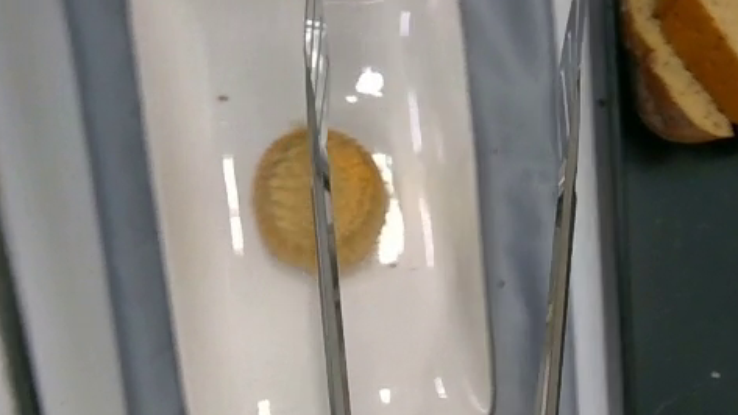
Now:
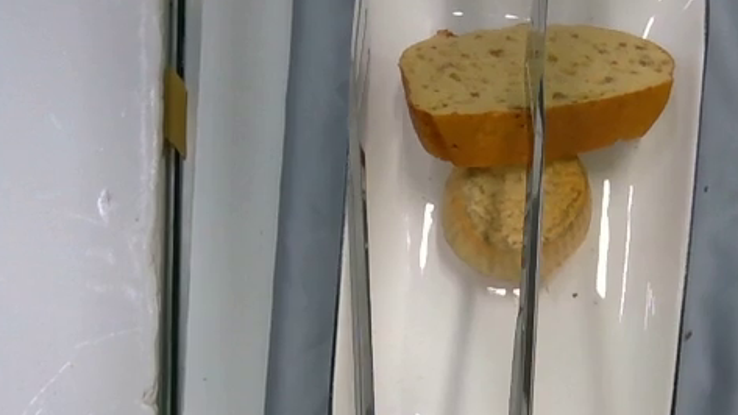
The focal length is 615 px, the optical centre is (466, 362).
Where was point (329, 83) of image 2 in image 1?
[122, 105]
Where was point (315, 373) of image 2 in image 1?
[168, 378]
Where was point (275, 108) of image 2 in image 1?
[74, 136]
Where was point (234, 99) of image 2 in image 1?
[31, 132]
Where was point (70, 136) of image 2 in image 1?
out of view
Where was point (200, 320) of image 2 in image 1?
[46, 349]
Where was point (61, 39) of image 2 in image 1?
out of view
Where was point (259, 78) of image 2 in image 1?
[52, 109]
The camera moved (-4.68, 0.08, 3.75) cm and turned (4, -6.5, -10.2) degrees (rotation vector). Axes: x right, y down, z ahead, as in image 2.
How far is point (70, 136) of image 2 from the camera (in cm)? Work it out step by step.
In image 1: out of view, so can't triangulate
Estimated depth ≈ 28.2 cm
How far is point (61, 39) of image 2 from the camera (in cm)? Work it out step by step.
In image 1: out of view, so can't triangulate
Estimated depth ≈ 27.9 cm
